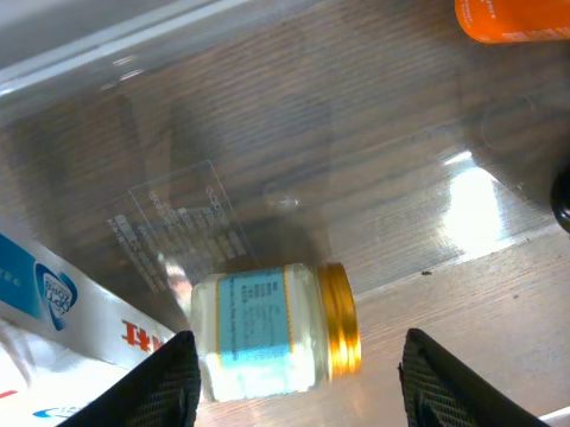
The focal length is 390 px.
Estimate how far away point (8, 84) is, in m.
0.113
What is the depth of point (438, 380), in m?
0.071
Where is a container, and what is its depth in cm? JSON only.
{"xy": [274, 324], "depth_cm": 11.7}
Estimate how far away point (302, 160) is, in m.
0.134
